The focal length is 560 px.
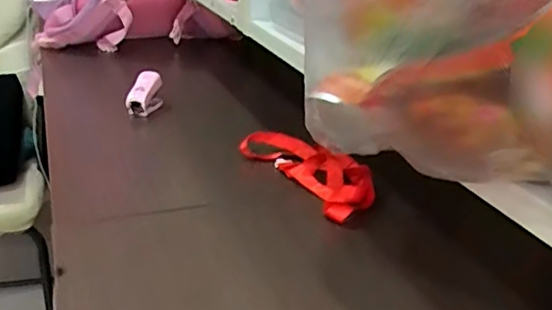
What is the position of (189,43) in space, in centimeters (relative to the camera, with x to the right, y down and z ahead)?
(-15.5, -20.0, 100.8)

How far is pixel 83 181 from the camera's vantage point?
71.7 centimetres

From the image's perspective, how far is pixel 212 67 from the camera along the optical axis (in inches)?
37.47

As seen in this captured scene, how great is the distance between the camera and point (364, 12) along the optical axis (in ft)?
0.755

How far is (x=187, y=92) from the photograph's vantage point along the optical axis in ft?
2.549

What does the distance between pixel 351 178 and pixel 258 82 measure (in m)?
0.439

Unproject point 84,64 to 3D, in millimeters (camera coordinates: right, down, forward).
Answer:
(-324, -153, 952)

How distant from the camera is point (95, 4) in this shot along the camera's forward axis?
88.2 centimetres

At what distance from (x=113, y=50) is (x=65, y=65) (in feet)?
0.294

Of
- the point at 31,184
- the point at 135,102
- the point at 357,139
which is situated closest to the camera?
the point at 357,139

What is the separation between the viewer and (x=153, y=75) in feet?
2.237

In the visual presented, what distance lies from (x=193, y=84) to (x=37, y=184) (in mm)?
727

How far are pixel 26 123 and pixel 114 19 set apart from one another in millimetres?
725

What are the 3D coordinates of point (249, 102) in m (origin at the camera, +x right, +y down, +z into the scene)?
(-0.045, -0.090, 0.965)

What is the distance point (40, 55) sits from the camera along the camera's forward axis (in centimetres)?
95.1

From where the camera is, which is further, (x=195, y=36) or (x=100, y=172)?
(x=195, y=36)

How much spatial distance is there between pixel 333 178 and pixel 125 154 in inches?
11.68

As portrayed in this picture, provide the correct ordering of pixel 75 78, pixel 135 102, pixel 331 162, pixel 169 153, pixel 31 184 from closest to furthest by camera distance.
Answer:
1. pixel 331 162
2. pixel 135 102
3. pixel 169 153
4. pixel 75 78
5. pixel 31 184

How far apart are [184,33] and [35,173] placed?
64.2 centimetres

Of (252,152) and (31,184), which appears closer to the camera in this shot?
(252,152)

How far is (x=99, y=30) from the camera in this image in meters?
0.919

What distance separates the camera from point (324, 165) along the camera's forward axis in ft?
1.769

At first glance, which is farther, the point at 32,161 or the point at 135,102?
the point at 32,161
